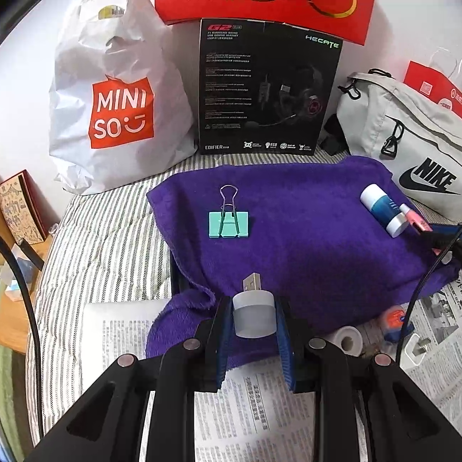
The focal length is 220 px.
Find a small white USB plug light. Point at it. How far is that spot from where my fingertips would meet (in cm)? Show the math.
Where the fingertips would meet: pixel (252, 303), depth ≈ 13.1 cm
Small white USB plug light: pixel (254, 315), depth ≈ 10.8 cm
Ahead = object depth - fingertip depth = 10.8 - 13.1 = -2.3 cm
Right of the fingertips ≈ 0.1 cm
Down from the fingertips ≈ 0.0 cm
Distance = √(ahead² + right² + down²) = √((-2.3)² + 0.1² + 0.0²) = 2.3 cm
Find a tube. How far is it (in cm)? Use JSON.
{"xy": [384, 210], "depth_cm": 25.2}
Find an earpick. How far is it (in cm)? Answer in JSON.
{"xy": [414, 222], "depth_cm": 19.5}
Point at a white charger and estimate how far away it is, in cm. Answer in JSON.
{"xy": [418, 352], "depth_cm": 14.0}
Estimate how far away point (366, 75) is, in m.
0.253
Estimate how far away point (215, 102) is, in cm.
26.9
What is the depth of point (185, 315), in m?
0.144
